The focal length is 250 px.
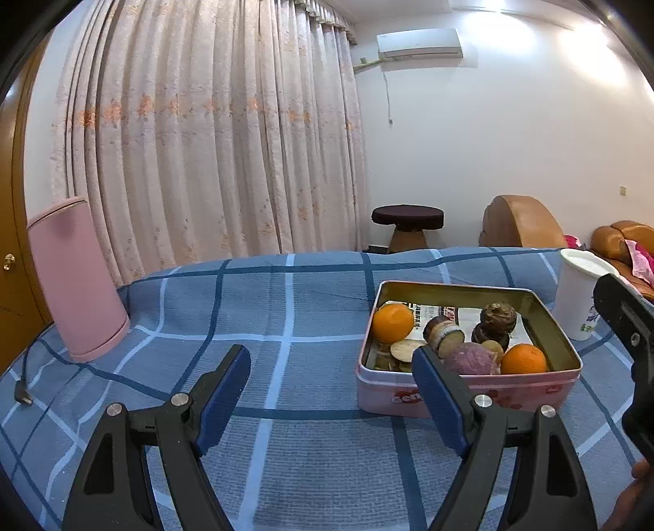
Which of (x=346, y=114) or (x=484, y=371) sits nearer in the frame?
(x=484, y=371)

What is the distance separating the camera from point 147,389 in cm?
20.0

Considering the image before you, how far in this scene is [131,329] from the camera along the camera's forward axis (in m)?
0.31

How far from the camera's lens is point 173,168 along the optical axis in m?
0.86

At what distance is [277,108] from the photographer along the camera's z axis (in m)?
1.24

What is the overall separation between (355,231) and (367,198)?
1.361ft

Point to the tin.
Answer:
(474,386)

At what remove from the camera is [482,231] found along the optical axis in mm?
1782

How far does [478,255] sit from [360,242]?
7.359 feet

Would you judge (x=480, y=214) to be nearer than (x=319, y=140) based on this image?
No

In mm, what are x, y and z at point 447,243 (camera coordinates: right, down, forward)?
(1198, -387, 2341)

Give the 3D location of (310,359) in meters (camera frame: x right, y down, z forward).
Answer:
(-0.020, 0.081, 0.251)

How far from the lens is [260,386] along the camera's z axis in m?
0.22

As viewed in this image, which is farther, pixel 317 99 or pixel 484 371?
pixel 317 99

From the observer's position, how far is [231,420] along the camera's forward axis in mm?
178

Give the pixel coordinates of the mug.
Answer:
(581, 298)

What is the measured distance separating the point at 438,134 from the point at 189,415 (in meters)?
2.59

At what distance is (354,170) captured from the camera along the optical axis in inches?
86.42

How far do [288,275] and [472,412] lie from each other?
11.59 inches
